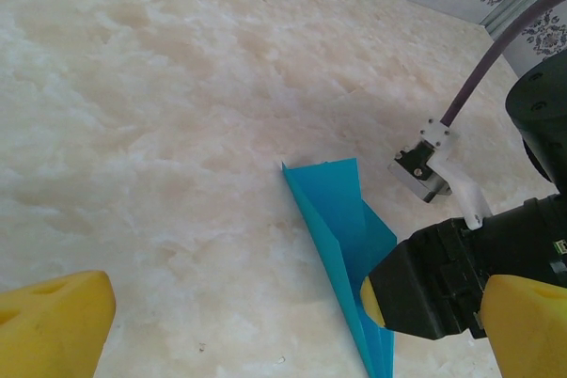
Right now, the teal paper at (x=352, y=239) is twenty-three centimetres from the gripper tips.
